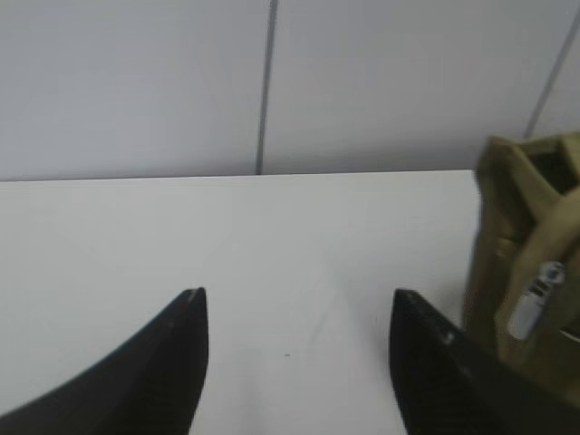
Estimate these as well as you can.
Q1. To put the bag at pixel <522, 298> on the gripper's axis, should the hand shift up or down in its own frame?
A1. Go down.

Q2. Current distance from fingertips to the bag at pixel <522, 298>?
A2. Distance is 120 mm.

